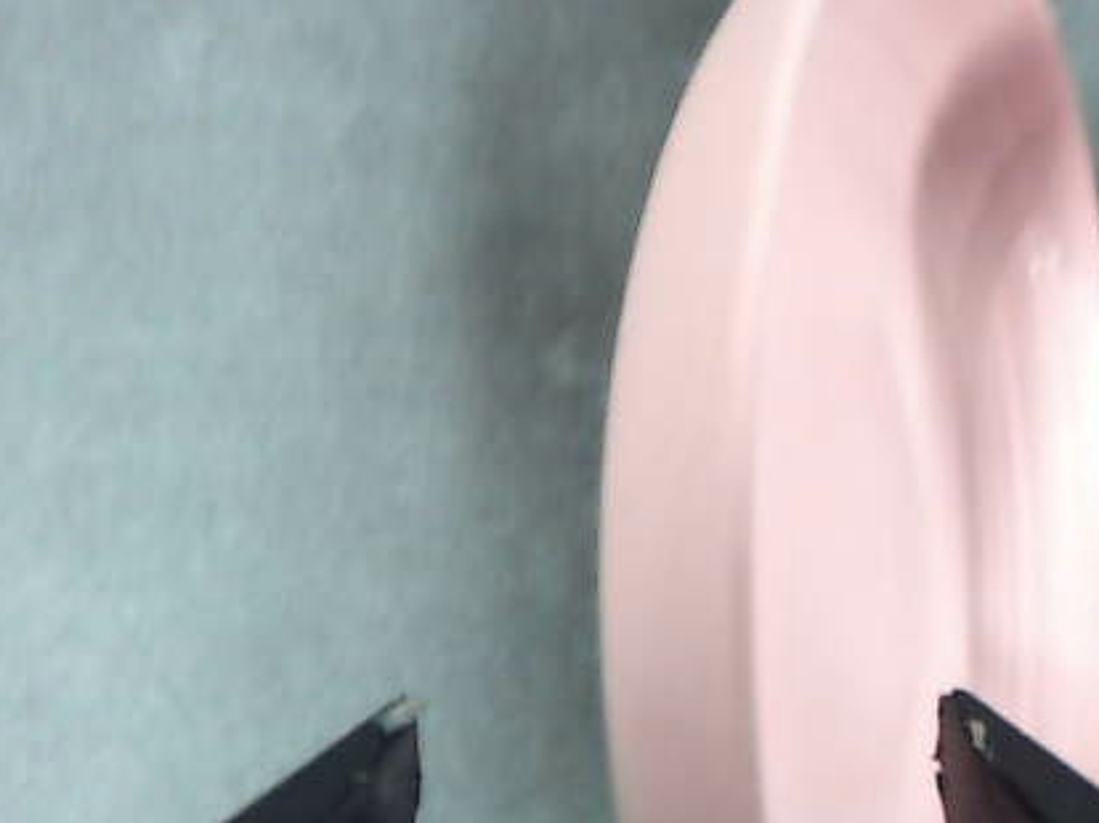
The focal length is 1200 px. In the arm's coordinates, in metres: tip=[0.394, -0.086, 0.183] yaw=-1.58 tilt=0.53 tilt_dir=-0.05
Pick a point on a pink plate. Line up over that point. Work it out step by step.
Pink plate: pixel (866, 516)
Spot straight below the gripper: (690, 728)
Offset right in the image: about 0.037 m
Offset up in the image: about 0.034 m
Image right, in the arm's axes = (cos(yaw), sin(yaw)) = (cos(-1.58), sin(-1.58)) = (-0.009, -1.000)
Image up, in the arm's axes = (-sin(yaw), cos(yaw)) = (1.000, -0.009)
Move = offset right * image right + offset up * image up = 0.037 * (-0.009, -1.000) + 0.034 * (1.000, -0.009) = (0.034, -0.037) m
Target = tip + move = (0.394, -0.086) + (0.034, -0.037) = (0.428, -0.123) m
Distance to move = sqrt(0.034^2 + (-0.037)^2) = 0.050 m
Lined up before moving (within 0.02 m)? 0.050 >= 0.02, so no
